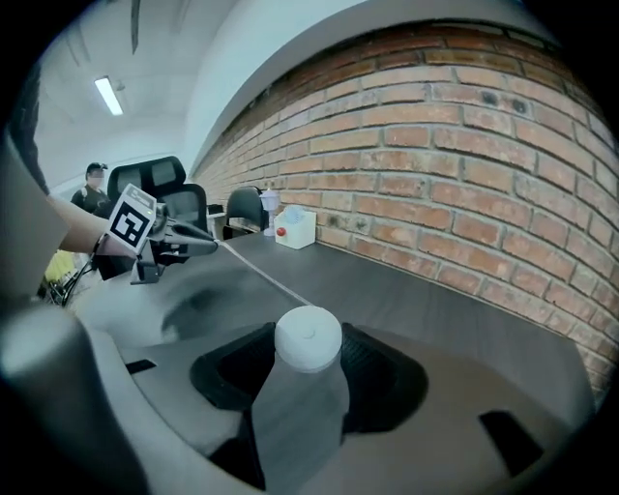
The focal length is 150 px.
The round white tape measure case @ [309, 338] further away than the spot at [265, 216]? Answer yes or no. No.
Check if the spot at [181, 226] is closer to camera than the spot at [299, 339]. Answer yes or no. No.
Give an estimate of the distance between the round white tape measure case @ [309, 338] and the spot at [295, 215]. 38.9 cm.
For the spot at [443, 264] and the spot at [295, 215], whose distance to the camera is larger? The spot at [295, 215].
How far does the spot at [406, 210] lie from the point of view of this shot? 30.5 cm.
